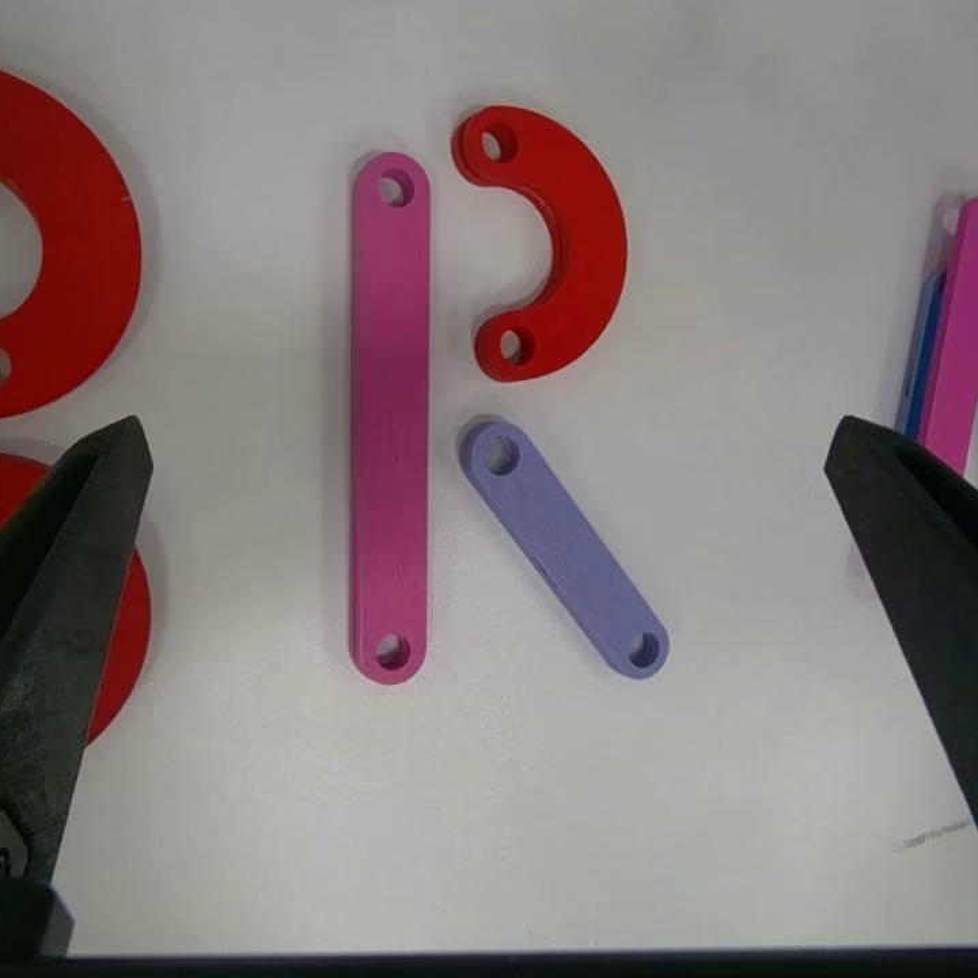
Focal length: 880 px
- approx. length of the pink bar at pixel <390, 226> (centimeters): 12.9
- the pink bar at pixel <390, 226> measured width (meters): 0.019
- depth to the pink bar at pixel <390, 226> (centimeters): 21.1
